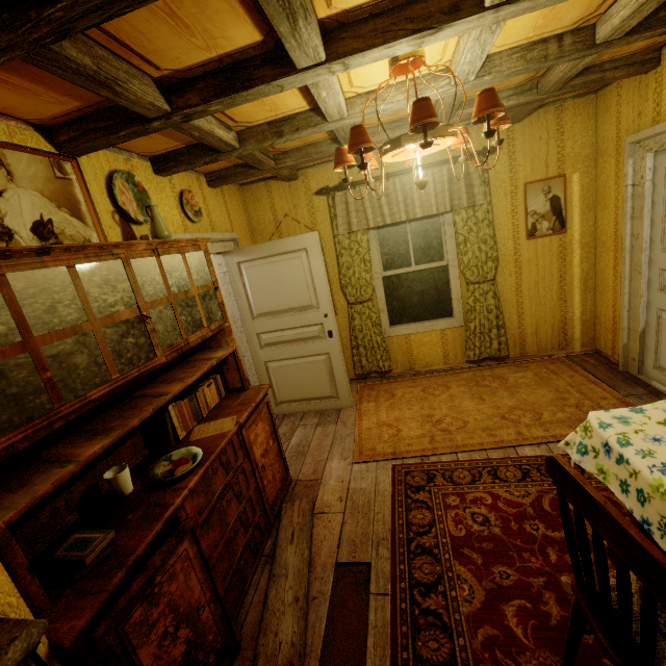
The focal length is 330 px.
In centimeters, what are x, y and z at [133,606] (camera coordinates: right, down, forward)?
(-78, 107, 130)

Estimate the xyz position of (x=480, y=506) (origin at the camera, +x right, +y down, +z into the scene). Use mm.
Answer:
(1042, 1227, 2357)

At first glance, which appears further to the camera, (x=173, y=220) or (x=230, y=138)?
(x=173, y=220)

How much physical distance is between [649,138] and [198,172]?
414 cm

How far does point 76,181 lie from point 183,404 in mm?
1522

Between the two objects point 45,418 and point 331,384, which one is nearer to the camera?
point 45,418

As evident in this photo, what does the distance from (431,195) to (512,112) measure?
3.49 ft

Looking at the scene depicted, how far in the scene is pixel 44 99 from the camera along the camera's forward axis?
163cm

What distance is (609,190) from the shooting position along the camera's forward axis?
3500mm

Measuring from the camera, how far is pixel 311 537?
2.40 meters

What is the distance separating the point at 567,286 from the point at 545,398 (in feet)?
4.99

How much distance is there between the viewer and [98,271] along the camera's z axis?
1502 millimetres

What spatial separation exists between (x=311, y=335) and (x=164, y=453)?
2.09 meters

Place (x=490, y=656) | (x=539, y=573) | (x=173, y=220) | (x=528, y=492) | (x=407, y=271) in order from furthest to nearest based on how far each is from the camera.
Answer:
(x=407, y=271)
(x=173, y=220)
(x=528, y=492)
(x=539, y=573)
(x=490, y=656)

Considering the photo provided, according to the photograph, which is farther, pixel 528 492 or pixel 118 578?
pixel 528 492

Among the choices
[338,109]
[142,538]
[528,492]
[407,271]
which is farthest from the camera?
[407,271]

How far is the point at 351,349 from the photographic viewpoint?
15.6 ft

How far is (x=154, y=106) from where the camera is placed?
5.52 feet

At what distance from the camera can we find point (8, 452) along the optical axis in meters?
1.12

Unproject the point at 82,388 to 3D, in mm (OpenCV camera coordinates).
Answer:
(-1032, 230, 1373)

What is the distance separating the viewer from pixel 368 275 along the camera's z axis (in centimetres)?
429

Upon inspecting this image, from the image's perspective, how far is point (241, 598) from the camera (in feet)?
6.73

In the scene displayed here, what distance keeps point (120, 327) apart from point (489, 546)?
2.44m
